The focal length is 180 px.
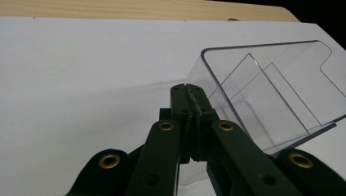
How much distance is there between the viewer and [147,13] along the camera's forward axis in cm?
30.0

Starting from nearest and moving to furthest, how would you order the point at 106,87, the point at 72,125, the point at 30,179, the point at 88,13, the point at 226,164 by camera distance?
the point at 226,164
the point at 30,179
the point at 72,125
the point at 106,87
the point at 88,13

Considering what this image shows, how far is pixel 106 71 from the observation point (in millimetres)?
191

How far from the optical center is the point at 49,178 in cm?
12.8

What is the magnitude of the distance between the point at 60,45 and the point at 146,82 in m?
0.10

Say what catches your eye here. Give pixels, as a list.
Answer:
- clear box [276,94]

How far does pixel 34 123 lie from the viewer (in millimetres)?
144

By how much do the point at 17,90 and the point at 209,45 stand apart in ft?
0.77

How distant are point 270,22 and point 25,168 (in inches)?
17.68

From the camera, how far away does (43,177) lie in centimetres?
12.7

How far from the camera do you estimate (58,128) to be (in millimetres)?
148

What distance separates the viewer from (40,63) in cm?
17.4

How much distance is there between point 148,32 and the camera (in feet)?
0.80

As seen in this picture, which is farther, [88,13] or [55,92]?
[88,13]

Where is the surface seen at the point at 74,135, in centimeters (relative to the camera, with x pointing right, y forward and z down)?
(-8.3, 14.9, 3.1)

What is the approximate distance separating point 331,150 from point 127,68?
11.00 inches

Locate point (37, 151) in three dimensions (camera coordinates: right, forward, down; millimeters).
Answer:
(-104, 135, 41)

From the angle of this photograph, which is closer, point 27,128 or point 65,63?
point 27,128
